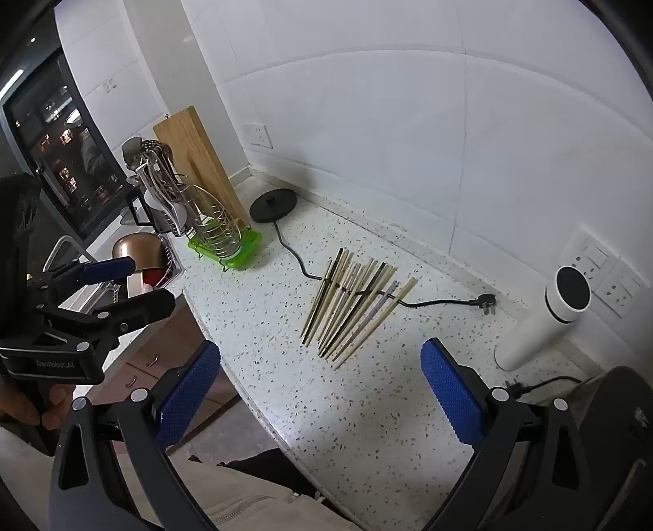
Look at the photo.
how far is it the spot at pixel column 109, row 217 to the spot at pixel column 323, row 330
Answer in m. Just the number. 1.159
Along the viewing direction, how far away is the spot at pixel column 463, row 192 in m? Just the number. 0.344
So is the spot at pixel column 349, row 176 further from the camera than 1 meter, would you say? No.
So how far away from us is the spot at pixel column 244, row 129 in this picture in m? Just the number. 0.759
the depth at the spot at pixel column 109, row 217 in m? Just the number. 0.865
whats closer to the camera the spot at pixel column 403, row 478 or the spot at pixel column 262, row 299 spot at pixel column 403, row 478
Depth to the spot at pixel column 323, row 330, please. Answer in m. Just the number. 0.481
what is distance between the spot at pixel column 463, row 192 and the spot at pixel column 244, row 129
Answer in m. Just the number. 0.756
